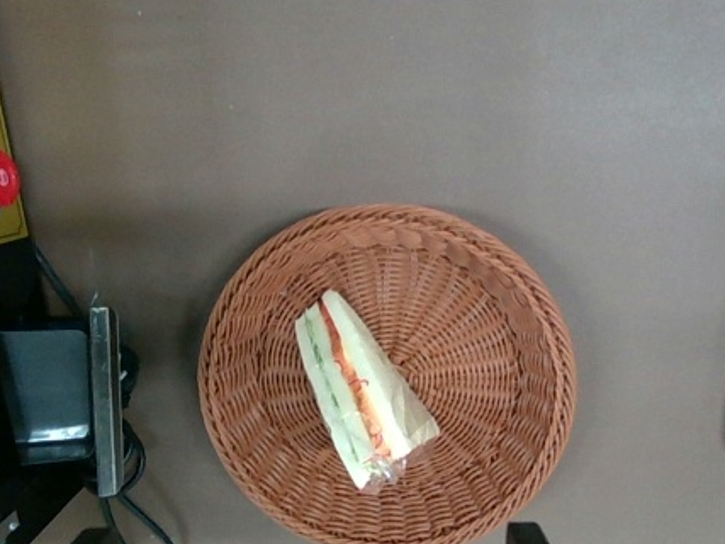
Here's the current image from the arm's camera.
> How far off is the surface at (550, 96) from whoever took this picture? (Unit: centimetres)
49.7 cm or so.
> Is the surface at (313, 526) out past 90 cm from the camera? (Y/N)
N.
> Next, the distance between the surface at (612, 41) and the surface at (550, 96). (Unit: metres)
Close to 0.057 m.
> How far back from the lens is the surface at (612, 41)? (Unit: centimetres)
The surface at (612, 41) sits about 48.4 cm away.
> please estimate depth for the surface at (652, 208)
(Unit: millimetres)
The surface at (652, 208) sits about 507 mm away.
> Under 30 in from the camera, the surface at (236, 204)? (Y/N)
Y.
